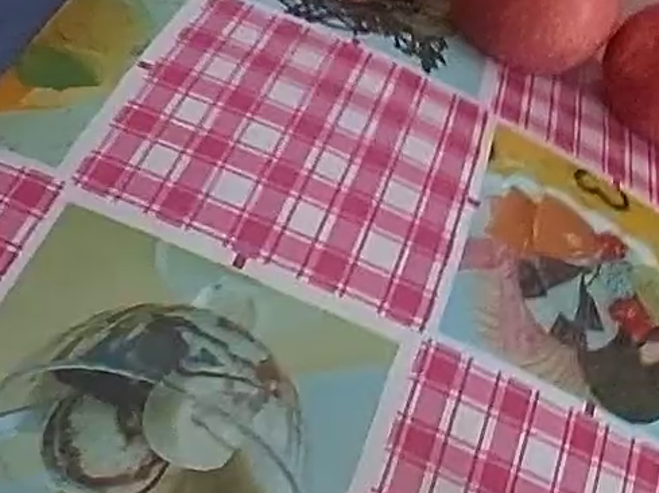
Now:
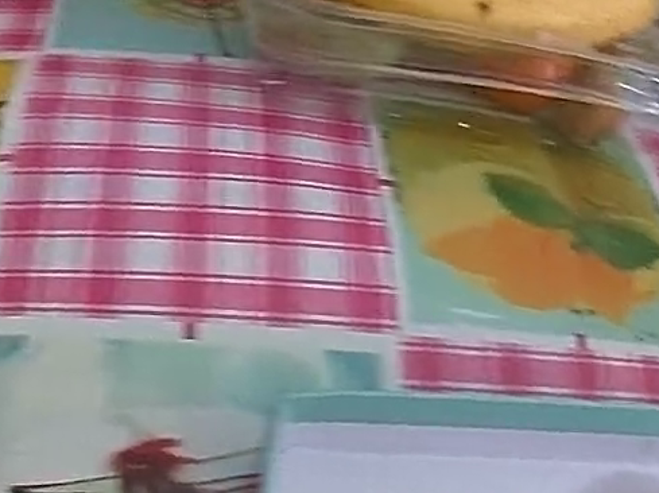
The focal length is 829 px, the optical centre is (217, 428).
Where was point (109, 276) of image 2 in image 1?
out of view
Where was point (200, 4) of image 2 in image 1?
out of view
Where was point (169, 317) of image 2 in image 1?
out of view
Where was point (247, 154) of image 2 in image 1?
out of view
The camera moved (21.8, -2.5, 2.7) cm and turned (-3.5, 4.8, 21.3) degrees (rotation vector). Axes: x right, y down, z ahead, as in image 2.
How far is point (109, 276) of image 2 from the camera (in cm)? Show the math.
In image 1: out of view, so can't triangulate
Depth by eye ≈ 24.2 cm
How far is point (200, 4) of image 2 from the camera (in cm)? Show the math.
In image 1: out of view, so can't triangulate
Depth by eye ≈ 30.9 cm
